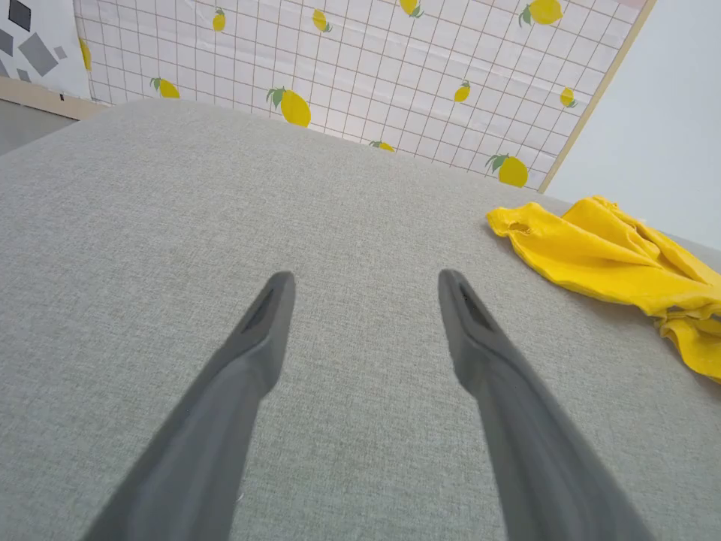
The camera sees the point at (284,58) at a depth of 82.8 centimetres.
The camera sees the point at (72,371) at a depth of 16.7 centimetres.
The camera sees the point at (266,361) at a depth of 8.1 centimetres.
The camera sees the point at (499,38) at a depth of 75.9 centimetres.
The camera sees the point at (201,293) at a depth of 21.1 centimetres.
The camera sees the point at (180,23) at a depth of 80.1 centimetres.
